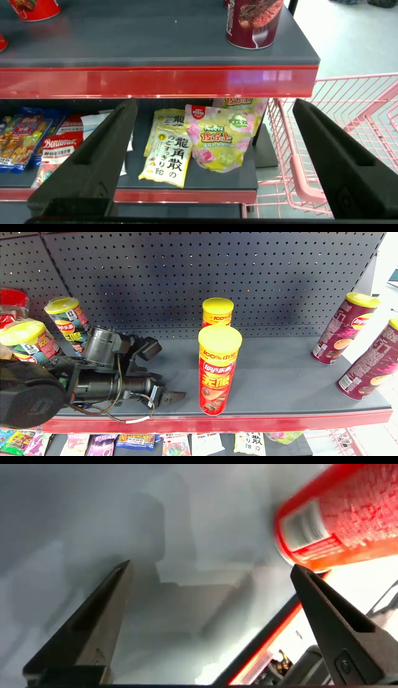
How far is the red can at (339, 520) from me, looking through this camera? 11.4 centimetres
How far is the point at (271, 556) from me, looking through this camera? 16.5 centimetres
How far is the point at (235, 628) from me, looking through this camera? 15.5 centimetres
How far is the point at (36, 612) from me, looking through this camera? 13.0 centimetres
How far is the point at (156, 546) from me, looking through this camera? 14.9 centimetres
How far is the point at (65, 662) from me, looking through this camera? 6.5 centimetres
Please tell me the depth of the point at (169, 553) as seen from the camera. 15.0 centimetres
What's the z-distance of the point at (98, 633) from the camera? 8.1 centimetres
